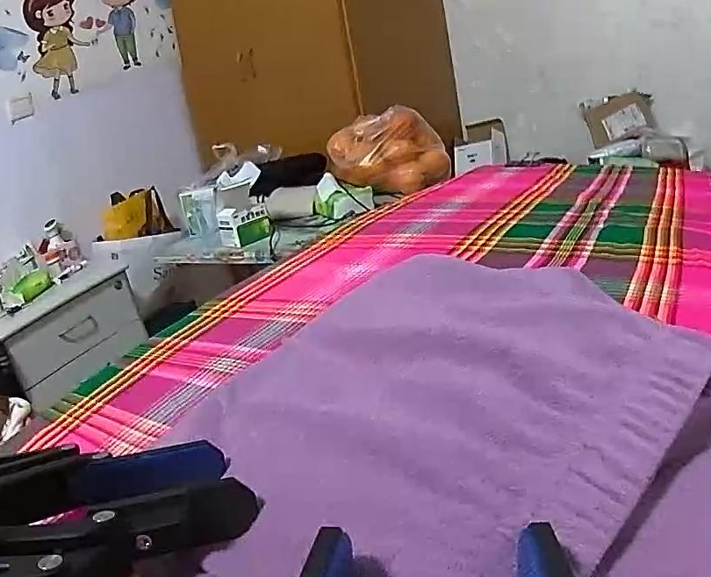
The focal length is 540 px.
Prompt: How far into the scene is pixel <551, 454>, counting from the camera in cm?
Response: 14.0 cm

Prompt: Please give distance of pixel <106, 553> from pixel <692, 356>. Answer in cm.
Response: 19.2 cm

Prompt: depth from camera for pixel <692, 356>
Answer in cm.
Response: 15.6 cm

Prompt: Please determine how far apart pixel <118, 564> and pixel <98, 236> are. Answer in cm.
Response: 184.5 cm

Prompt: Figure out the depth difference between pixel <431, 190> and the closer pixel <106, 553>
Answer in cm.
Response: 52.7 cm

Prompt: In terms of depth, which comes first from the camera: pixel <98, 236> or pixel <118, 564>?
Response: pixel <118, 564>

Prompt: camera to pixel <118, 58> distance pls
Answer in cm.
Response: 173.3 cm

